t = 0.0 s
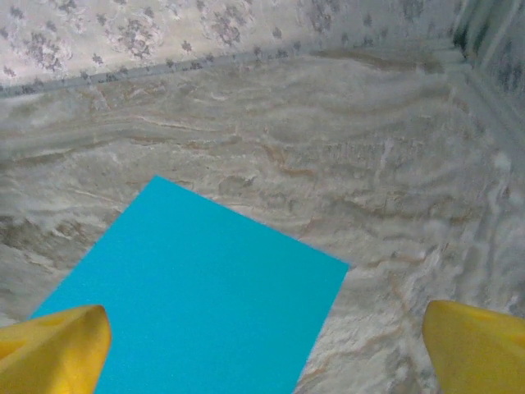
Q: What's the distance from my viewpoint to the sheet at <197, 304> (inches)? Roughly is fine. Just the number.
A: 9
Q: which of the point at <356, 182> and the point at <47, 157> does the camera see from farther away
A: point at <47, 157>
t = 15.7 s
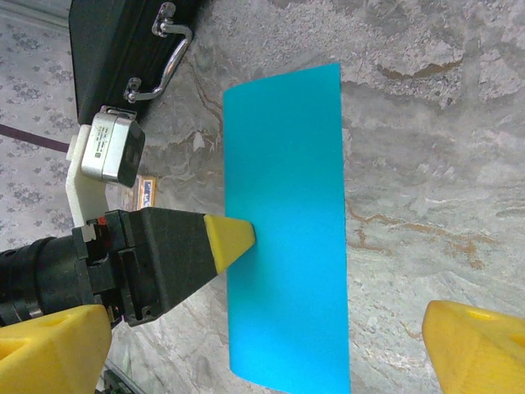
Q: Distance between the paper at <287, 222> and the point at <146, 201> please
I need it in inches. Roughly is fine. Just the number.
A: 9
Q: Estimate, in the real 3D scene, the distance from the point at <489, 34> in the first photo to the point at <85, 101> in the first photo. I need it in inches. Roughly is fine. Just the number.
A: 20
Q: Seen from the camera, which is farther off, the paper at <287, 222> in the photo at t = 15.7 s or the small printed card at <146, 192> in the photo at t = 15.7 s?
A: small printed card
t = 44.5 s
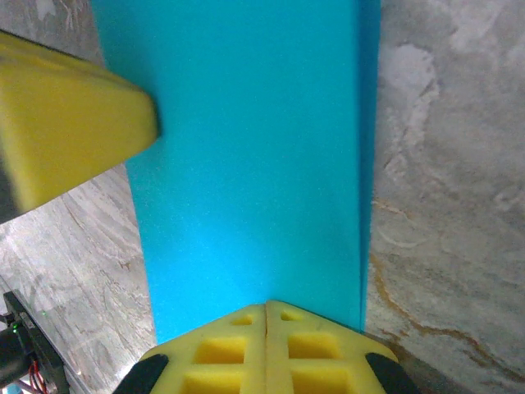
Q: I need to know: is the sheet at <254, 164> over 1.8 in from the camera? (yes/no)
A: Yes
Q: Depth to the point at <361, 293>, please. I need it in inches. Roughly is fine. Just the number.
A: 3
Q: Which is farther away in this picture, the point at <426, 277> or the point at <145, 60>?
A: point at <145, 60>
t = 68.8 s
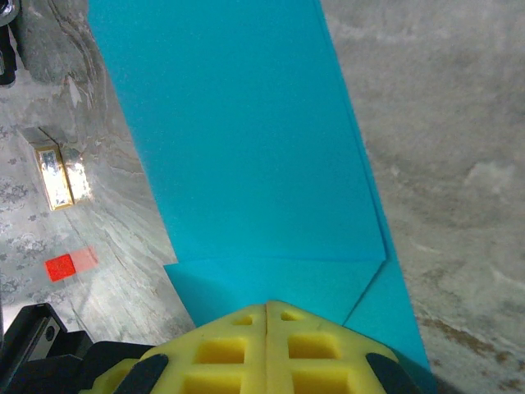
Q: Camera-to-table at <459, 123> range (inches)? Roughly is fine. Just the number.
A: 2
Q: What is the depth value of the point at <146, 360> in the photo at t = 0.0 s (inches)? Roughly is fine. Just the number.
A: 9
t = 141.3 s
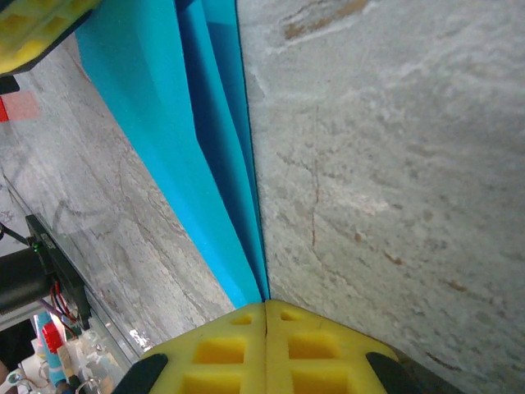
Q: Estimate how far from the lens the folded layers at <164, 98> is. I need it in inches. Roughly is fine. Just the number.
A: 4
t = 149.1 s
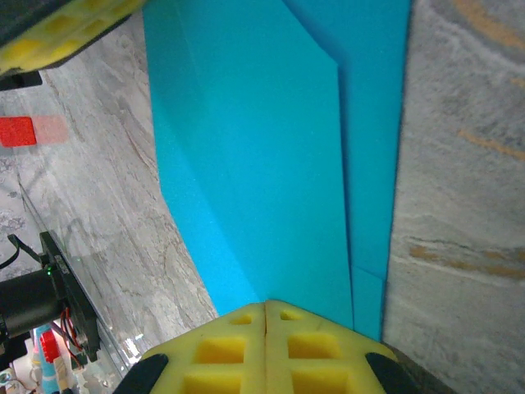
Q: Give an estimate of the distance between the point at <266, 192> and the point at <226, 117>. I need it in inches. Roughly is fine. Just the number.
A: 1
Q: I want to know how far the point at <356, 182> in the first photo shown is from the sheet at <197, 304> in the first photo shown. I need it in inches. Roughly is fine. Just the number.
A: 7
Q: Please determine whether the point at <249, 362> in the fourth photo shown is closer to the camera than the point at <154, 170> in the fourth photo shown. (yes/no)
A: Yes
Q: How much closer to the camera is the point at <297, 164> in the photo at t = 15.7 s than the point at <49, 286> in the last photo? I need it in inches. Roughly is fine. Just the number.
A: 6
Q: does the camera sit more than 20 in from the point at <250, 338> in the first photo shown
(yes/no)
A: No
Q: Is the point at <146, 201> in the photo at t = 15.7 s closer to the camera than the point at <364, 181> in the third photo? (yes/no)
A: No
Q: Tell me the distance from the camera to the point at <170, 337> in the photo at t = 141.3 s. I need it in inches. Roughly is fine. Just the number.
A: 7
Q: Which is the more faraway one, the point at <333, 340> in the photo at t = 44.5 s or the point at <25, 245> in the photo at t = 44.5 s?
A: point at <25, 245> in the photo at t = 44.5 s
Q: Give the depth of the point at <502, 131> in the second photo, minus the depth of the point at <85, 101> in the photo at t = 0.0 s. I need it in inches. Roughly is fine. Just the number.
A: -10
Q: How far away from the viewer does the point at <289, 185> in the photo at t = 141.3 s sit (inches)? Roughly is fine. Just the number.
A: 3
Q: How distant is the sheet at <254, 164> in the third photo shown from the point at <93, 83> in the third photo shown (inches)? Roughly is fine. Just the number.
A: 2
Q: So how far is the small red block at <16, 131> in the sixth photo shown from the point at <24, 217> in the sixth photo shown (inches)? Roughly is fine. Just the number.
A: 14
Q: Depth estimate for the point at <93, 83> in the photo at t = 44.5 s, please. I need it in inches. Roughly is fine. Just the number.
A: 3
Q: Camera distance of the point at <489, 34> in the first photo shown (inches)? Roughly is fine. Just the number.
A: 15
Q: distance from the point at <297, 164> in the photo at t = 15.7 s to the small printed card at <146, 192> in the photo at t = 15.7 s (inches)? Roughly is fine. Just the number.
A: 10
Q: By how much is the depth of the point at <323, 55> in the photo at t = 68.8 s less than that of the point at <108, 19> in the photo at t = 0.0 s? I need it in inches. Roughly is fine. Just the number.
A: 12
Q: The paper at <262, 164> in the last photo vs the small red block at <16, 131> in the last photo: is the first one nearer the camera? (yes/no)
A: Yes
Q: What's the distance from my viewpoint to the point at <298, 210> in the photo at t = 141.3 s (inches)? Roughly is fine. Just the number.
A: 3
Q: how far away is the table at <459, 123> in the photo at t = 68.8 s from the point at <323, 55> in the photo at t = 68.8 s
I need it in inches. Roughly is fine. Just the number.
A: 1
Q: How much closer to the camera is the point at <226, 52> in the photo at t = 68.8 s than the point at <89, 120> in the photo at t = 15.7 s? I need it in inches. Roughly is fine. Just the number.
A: 12
